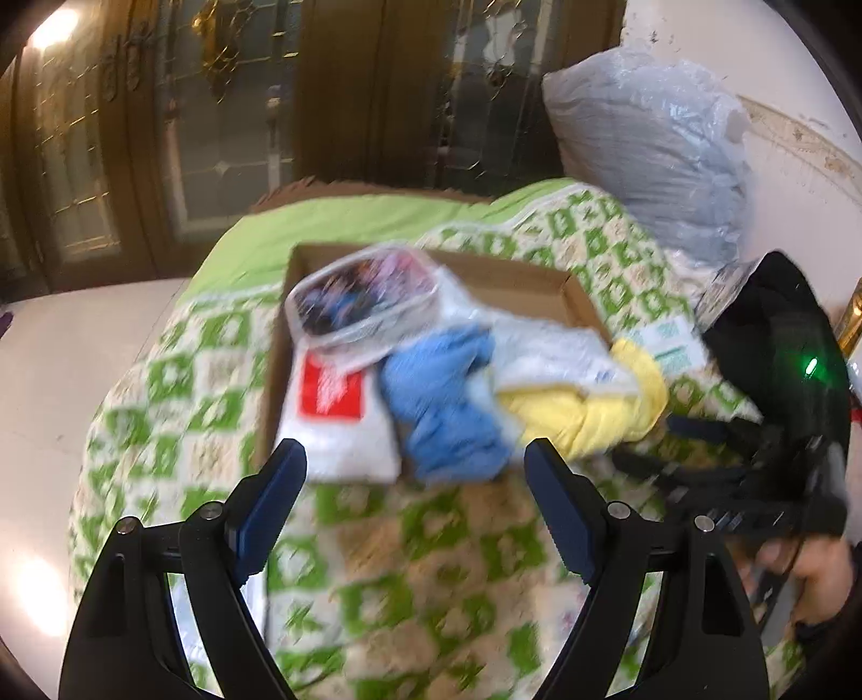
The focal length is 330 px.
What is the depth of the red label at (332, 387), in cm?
21.4
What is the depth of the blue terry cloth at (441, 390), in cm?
19.7
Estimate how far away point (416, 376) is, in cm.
19.7
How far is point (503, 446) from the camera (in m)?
0.201
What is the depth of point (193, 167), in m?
0.850
